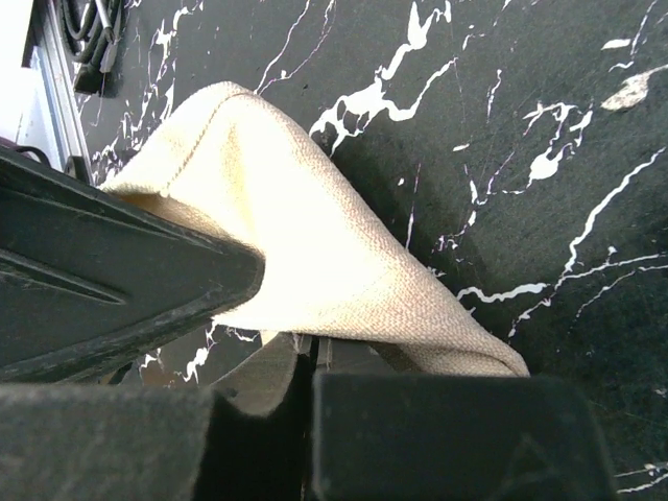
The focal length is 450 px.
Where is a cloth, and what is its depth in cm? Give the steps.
Position in the image: (229, 172)
Edges: (259, 330), (377, 217)
Size in pixels = sqrt((377 - 259)^2 + (330 - 217)^2) = 163 px
Actual size: about 4.5 cm
Depth = focal length * actual size / size in pixels = 450 * 4.5 / 163 = 12.4 cm
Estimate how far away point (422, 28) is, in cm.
13.0
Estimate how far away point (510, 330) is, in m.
0.115
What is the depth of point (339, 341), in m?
0.104
